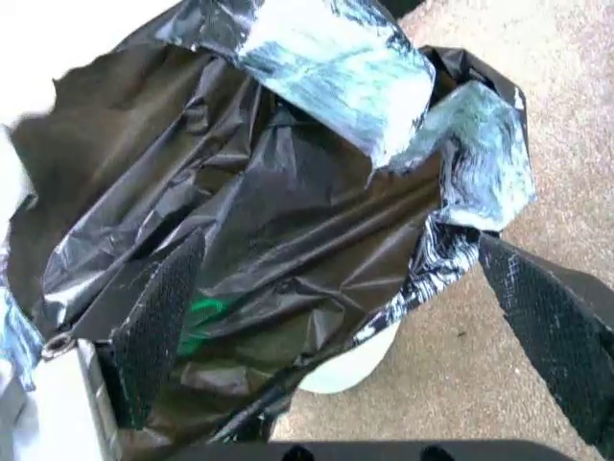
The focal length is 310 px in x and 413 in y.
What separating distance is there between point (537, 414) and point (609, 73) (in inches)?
11.41

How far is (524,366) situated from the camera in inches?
11.01

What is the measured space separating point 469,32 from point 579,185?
23.9 cm

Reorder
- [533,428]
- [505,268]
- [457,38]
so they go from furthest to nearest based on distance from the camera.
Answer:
[457,38] → [533,428] → [505,268]

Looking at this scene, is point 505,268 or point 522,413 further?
point 522,413

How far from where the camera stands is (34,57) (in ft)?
1.916

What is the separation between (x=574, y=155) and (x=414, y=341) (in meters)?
0.225

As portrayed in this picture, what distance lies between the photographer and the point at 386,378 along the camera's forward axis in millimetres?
343

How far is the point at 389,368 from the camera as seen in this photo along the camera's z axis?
1.130 feet

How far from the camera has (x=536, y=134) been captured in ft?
1.163

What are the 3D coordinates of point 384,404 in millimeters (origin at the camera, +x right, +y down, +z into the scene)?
(88, 139, 335)

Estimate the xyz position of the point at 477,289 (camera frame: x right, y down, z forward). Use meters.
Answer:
(0.184, 0.045, 0.327)

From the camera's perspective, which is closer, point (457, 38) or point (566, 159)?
point (566, 159)

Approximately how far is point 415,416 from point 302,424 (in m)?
0.138

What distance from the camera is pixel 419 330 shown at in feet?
1.123

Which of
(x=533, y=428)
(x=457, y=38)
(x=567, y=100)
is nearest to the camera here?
(x=533, y=428)

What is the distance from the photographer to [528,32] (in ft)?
1.330

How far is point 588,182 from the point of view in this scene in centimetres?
31.1

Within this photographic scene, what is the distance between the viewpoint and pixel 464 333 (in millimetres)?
317

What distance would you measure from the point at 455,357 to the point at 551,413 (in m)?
0.080

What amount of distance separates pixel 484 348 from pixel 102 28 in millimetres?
695

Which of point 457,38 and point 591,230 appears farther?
point 457,38

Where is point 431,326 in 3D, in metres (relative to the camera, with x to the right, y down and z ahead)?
(0.140, 0.076, 0.338)
